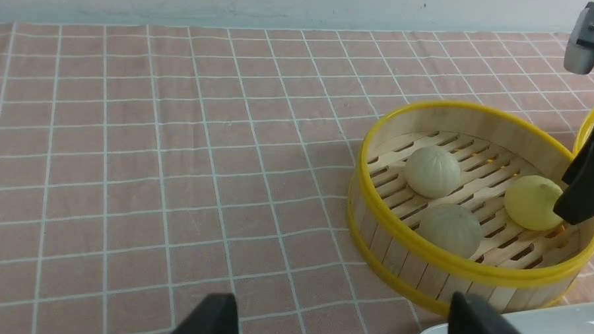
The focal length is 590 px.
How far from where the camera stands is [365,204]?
507mm

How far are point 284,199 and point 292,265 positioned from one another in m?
0.077

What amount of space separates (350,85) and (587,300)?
350mm

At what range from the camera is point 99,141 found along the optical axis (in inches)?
22.99

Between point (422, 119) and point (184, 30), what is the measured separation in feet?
1.057

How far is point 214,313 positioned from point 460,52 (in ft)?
2.538

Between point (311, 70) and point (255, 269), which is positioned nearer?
point (255, 269)

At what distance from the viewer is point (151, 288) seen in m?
0.473

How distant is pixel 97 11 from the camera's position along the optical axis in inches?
28.81

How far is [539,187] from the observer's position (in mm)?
539

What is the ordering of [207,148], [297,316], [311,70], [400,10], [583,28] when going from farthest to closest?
[400,10] → [311,70] → [207,148] → [297,316] → [583,28]

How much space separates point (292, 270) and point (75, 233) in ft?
0.596

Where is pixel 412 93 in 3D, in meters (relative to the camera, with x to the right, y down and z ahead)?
(0.141, -0.090, 0.726)

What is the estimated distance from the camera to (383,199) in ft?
1.804

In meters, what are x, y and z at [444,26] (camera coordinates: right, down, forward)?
(0.211, -0.202, 0.853)

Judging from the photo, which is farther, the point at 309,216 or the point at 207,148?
the point at 207,148

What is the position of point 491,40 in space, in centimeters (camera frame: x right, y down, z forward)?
(27.8, -18.1, 84.9)

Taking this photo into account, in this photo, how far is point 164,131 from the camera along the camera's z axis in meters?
0.609

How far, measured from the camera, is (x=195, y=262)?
1.632 feet

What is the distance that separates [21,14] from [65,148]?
0.239 m

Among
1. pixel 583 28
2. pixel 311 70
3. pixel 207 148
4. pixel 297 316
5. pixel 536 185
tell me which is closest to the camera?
pixel 583 28

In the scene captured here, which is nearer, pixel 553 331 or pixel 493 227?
pixel 553 331

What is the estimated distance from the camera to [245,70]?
2.319 ft
